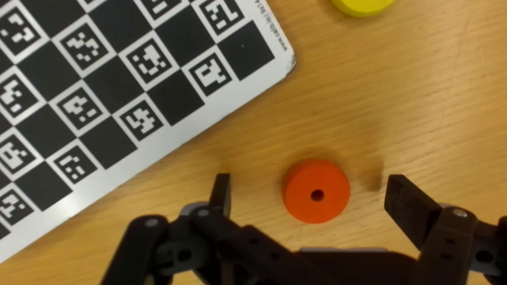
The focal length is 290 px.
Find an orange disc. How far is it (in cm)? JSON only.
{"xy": [315, 180], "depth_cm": 15.6}
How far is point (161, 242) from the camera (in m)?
0.099
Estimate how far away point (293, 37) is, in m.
0.142
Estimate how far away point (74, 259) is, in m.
0.179
